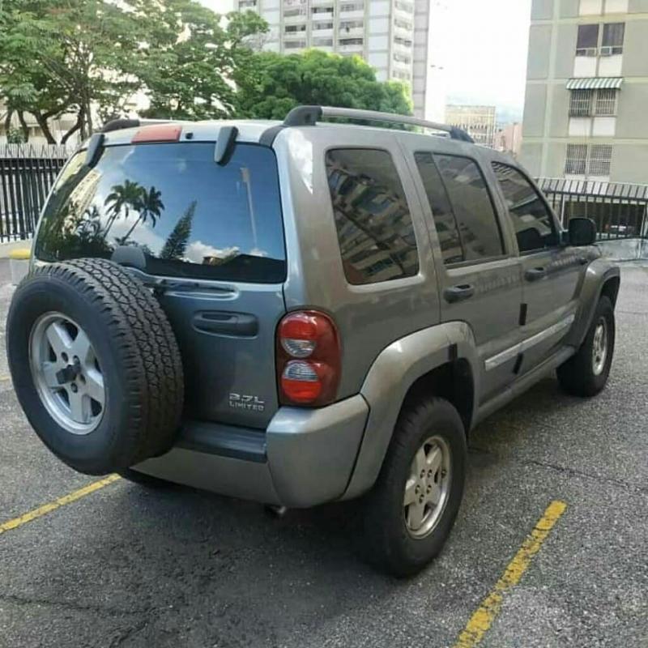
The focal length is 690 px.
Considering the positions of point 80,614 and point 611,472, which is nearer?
point 80,614

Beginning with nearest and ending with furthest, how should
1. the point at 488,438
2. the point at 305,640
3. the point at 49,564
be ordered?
the point at 305,640 → the point at 49,564 → the point at 488,438

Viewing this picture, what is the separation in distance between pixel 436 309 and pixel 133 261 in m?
1.30

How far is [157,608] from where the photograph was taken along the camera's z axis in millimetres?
2756

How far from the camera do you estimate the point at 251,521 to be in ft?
11.4

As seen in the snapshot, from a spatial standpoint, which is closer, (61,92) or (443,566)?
(443,566)

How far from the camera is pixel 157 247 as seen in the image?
276cm

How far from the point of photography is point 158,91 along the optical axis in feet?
80.2

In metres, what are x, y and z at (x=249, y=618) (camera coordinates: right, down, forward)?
(-0.29, 1.14, 2.70)

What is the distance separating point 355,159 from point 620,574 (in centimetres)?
209

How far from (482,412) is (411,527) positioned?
0.89 m

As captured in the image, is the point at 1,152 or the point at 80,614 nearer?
the point at 80,614

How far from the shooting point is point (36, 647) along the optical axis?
2.52 metres

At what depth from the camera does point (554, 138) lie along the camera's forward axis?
38.3 meters

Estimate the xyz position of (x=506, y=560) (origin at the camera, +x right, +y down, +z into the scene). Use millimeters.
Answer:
(816, 1058, 3102)

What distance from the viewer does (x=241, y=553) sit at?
3178 mm

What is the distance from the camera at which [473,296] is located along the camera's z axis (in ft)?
10.9

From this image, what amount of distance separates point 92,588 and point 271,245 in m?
1.63

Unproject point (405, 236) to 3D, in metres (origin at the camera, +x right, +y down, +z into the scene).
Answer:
(0.34, -0.37, 2.94)

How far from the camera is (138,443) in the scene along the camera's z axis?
8.09 feet

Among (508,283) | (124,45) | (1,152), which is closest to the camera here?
(508,283)

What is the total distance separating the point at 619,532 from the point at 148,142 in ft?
9.24

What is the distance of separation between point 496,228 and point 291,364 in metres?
1.79
